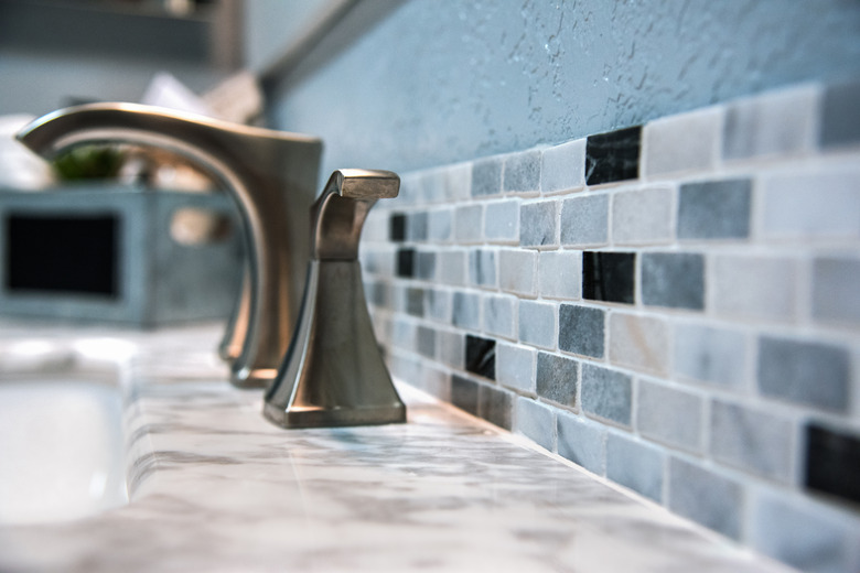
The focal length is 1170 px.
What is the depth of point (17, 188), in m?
0.743
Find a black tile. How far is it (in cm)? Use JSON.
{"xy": [613, 155], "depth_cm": 35.0}
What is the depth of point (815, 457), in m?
0.287
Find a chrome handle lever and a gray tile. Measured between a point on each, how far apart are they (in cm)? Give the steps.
Chrome handle lever: at (336, 320), depth ≈ 41.5 cm
Gray tile: at (804, 373), depth ≈ 29.0 cm
Gap across the image ≈ 12.6 cm
Depth gap = 41.5 - 29.0 = 12.5 cm
Total distance = sqrt(gap across the image^2 + depth gap^2) = sqrt(12.6^2 + 12.5^2) = 17.7 cm
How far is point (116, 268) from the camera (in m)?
0.708
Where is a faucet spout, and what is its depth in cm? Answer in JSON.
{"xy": [254, 192], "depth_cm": 49.9}
